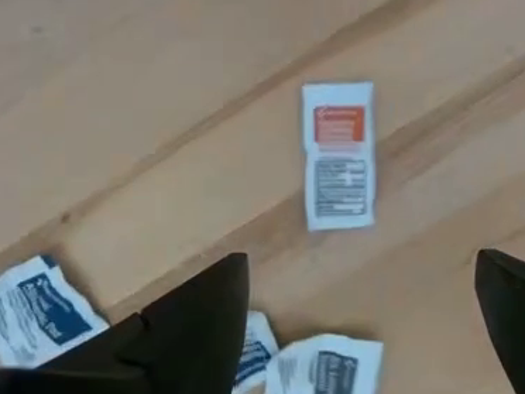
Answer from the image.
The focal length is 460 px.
What's the camera's distance to the orange-red label, in metres? Format: JSON

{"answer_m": 0.190}

Width of the orange-red label greater than 0.0096 m? Format: JSON

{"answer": true}

How far away does the white antiseptic packet at pixel (38, 315) sit from the point where this was shot, in metres? Format: JSON

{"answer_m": 0.204}

